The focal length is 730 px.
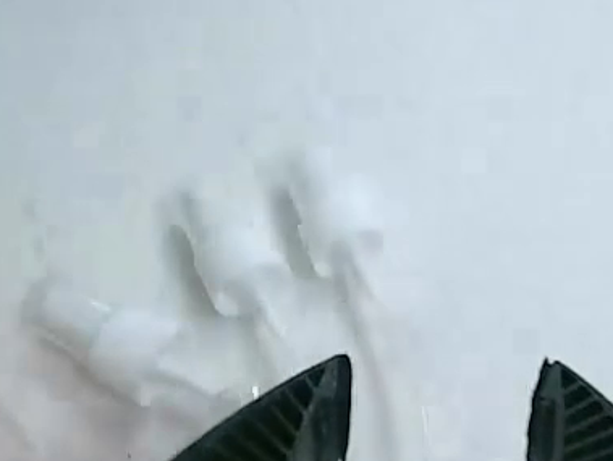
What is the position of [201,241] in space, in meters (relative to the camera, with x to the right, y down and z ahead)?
(-0.031, 0.003, 0.223)

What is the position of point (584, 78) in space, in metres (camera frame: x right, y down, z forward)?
(0.102, -0.056, 0.264)

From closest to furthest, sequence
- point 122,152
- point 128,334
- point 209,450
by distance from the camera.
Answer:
point 209,450 < point 128,334 < point 122,152

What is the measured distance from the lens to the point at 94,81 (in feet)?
0.926

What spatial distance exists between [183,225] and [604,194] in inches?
5.43

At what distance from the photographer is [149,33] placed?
11.64 inches

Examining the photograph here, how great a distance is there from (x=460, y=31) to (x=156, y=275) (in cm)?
14.8

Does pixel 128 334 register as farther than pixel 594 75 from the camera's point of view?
No

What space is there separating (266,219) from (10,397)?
90 millimetres

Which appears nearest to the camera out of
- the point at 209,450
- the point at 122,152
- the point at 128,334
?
the point at 209,450

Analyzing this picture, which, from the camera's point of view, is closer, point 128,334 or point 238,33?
point 128,334

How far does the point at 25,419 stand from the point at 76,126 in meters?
0.107

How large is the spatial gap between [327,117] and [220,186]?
4.6 centimetres

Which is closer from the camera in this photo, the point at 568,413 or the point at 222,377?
the point at 568,413

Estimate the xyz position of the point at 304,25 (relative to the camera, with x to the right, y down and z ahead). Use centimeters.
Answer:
(0.0, -8.0, 29.0)

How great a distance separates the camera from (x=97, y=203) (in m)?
0.249

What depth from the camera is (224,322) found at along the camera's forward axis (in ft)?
0.721

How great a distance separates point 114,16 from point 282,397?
0.734 ft

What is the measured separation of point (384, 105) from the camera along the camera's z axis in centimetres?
26.3

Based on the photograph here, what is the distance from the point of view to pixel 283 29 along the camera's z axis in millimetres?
290

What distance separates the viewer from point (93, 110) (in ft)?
0.898

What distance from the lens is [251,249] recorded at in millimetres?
219

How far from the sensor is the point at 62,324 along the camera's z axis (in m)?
0.219
